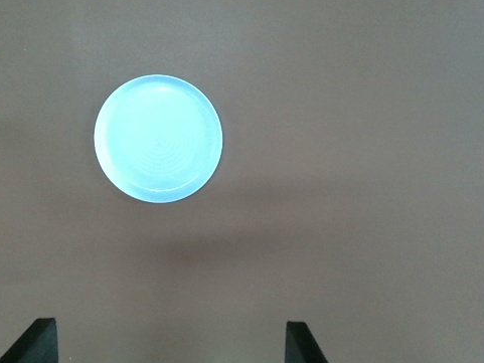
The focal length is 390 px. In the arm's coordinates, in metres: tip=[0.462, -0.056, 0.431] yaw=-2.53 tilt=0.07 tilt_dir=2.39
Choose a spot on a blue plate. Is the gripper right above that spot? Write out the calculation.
Blue plate: at (159, 132)
Going straight down, the gripper lands at: (186, 175)
Error right in the picture ~ -0.037 m
Error up in the picture ~ 0.065 m
Picture right, in the arm's axes = (cos(yaw), sin(yaw)) = (cos(-2.53), sin(-2.53)) = (-0.819, -0.574)
Picture up, in the arm's axes = (-sin(yaw), cos(yaw)) = (0.574, -0.819)
Move = error right * picture right + error up * picture up = -0.037 * (-0.819, -0.574) + 0.065 * (0.574, -0.819) = (0.068, -0.032) m
Goal = tip + move = (0.462, -0.056) + (0.068, -0.032) = (0.530, -0.088) m
Distance to move = sqrt(0.068**2 + (-0.032)**2) = 0.075 m
Lined up (within 0.02 m)? 0.075 >= 0.02, so no
